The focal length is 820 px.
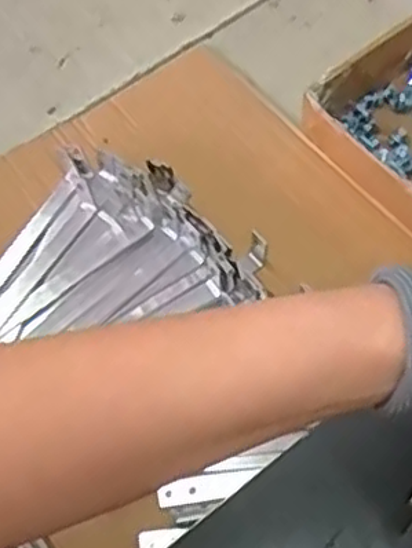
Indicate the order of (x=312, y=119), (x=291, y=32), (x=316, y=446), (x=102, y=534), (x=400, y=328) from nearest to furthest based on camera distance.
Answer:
(x=400, y=328), (x=316, y=446), (x=102, y=534), (x=312, y=119), (x=291, y=32)

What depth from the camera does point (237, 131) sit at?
0.66 m

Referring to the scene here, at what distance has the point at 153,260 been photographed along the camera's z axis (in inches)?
23.14

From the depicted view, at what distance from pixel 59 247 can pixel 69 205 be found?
0.119 feet

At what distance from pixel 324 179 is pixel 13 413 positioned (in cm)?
40.3

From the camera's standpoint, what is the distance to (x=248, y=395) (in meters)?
0.29

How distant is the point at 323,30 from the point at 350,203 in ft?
0.56

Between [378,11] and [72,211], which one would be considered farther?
[378,11]

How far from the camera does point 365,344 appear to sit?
28.5 centimetres

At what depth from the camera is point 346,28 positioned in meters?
0.69

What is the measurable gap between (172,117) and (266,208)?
11.0 cm

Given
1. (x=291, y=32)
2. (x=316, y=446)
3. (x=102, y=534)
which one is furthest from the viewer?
(x=291, y=32)

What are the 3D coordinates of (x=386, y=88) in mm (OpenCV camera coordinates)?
(144, -148, 647)

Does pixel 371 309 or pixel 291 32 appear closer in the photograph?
pixel 371 309

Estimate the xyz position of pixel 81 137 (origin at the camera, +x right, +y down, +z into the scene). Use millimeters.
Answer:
(-98, -108, 645)

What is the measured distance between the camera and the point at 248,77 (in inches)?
26.96

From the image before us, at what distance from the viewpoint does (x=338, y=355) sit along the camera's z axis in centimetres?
28.5

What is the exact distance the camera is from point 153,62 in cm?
68.9

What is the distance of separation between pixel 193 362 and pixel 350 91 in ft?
1.34

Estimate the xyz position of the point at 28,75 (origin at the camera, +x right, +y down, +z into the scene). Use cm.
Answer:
(-14.8, -16.7, 68.2)

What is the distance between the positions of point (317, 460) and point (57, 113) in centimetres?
37.0

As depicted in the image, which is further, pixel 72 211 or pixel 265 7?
pixel 265 7

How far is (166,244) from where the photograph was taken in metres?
0.59
